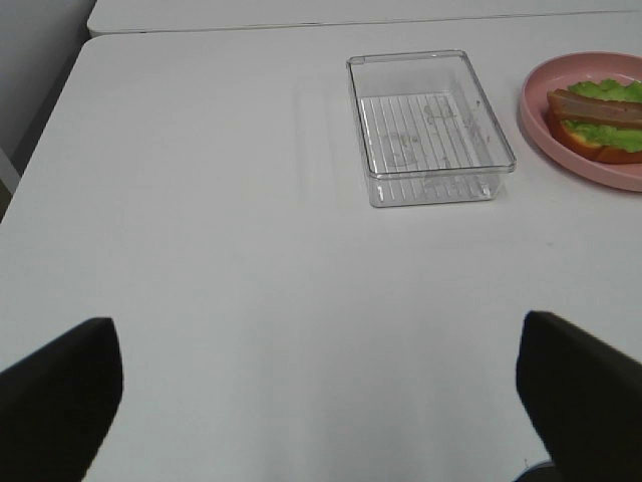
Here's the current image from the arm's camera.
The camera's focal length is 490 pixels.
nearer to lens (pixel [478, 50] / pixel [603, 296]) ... pixel [603, 296]
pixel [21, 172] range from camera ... 592 millimeters
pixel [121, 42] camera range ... 667 millimeters
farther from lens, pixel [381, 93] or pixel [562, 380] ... pixel [381, 93]
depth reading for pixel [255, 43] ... 664 millimeters
